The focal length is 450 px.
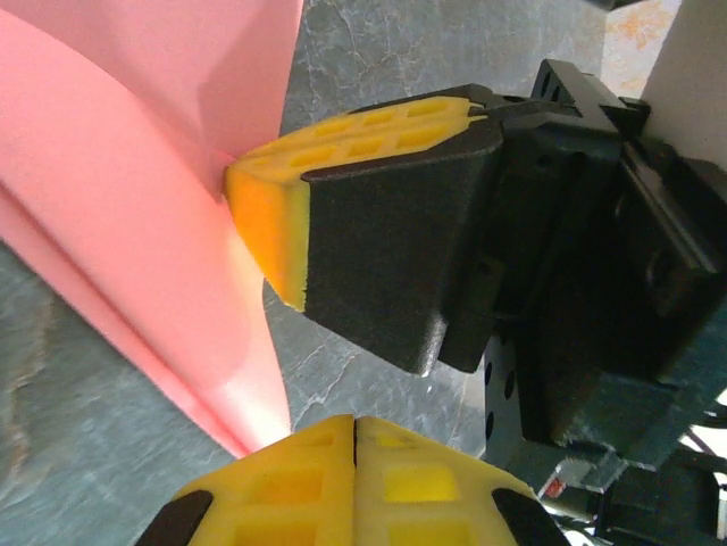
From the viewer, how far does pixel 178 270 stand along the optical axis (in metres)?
0.107

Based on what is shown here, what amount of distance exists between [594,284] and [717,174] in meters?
0.025

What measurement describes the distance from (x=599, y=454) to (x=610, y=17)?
660mm

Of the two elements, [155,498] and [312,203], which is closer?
[312,203]

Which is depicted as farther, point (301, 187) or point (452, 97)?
point (452, 97)

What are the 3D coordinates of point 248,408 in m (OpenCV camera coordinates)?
(-0.033, 0.040, 0.133)

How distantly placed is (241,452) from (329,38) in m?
0.134

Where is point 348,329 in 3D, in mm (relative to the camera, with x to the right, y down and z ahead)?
(-2, 13, 107)

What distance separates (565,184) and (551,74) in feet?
0.179

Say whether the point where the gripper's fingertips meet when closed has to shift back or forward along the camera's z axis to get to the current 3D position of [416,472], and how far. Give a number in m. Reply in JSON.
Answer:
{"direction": "back", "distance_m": 0.022}

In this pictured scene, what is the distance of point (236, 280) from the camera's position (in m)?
0.123

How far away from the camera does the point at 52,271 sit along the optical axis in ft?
0.288

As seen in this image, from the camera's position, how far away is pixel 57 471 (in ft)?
0.308

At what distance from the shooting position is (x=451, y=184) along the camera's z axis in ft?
0.263

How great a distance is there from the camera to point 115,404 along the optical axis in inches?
4.03

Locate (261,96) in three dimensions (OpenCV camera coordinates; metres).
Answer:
(-0.027, -0.050, 0.124)

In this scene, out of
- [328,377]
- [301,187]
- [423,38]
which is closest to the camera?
[301,187]

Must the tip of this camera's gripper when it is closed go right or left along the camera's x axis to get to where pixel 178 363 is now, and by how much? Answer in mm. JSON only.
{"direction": "left", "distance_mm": 46}

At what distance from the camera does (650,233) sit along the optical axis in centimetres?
7.0

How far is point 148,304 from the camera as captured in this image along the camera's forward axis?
0.336 feet

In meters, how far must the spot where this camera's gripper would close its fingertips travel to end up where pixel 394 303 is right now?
0.030

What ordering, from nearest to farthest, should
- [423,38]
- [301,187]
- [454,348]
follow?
[301,187], [454,348], [423,38]

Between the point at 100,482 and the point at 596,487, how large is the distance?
0.354 ft

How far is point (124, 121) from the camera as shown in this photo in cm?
9.4

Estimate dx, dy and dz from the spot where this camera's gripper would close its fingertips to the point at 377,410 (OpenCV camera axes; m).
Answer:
(0.008, 0.026, 0.106)

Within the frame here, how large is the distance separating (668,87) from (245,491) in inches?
4.54

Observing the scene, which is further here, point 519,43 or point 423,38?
point 519,43
